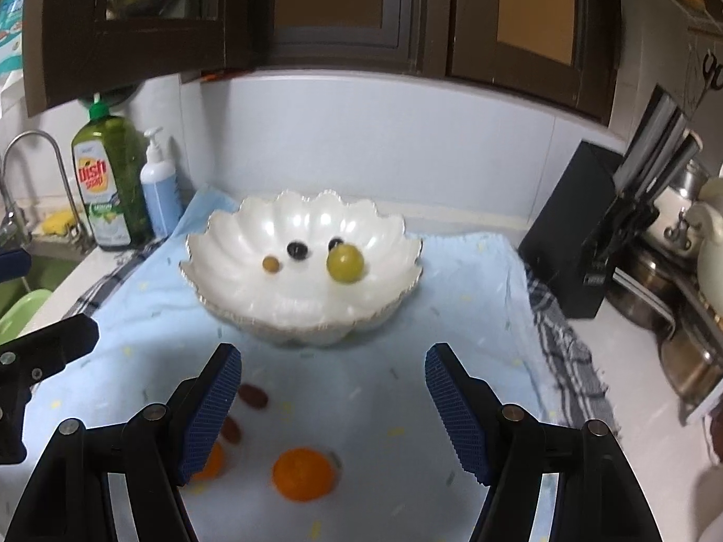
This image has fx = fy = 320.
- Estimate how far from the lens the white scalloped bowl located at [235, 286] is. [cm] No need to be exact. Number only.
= 40
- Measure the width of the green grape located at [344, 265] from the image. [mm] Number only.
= 48
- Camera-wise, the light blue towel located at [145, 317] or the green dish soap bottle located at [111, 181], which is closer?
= light blue towel
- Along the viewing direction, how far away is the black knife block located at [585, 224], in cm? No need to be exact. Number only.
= 31
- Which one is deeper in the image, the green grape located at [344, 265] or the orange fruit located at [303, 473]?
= green grape
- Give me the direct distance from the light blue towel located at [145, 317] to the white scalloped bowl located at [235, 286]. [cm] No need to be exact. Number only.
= 12
